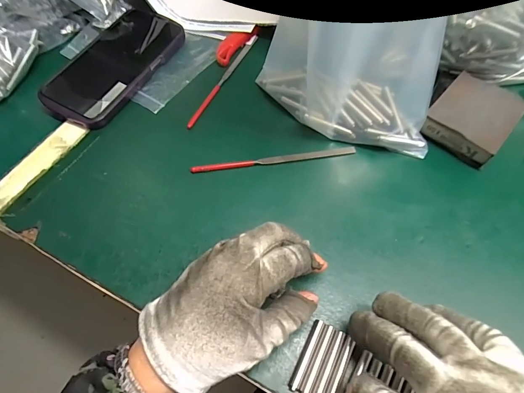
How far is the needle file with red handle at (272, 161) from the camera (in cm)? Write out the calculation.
Edges: (190, 171), (355, 149)
Actual size ~ 15.9 cm
Size in the image = sqrt((355 - 190)**2 + (171 - 149)**2) = 166 px
Focal length ~ 340 px
Distance from the camera = focal length * actual size / size in the image = 340 * 15.9 / 166 = 32.6 cm
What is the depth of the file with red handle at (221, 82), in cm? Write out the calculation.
Edges: (256, 34), (187, 129)
Actual size ~ 13.1 cm
Size in the image = sqrt((256 - 187)**2 + (129 - 34)**2) = 117 px
Distance from the camera = focal length * actual size / size in the image = 340 * 13.1 / 117 = 38.1 cm
